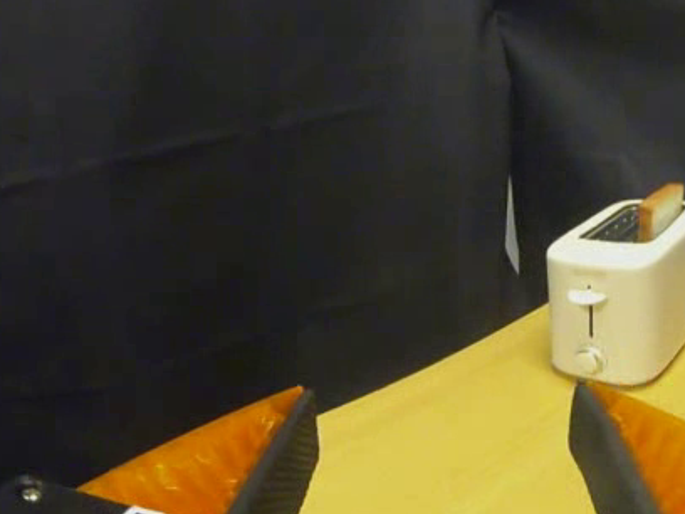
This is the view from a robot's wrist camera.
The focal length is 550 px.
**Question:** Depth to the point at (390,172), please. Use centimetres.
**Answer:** Approximately 86 cm.

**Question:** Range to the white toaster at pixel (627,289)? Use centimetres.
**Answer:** Approximately 42 cm.

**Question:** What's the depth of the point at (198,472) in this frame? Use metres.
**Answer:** Approximately 0.11 m.

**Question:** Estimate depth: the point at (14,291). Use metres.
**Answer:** Approximately 0.66 m.

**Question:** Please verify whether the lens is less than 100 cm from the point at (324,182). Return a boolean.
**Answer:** True

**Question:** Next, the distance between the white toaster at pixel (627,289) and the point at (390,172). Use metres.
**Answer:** Approximately 0.51 m.

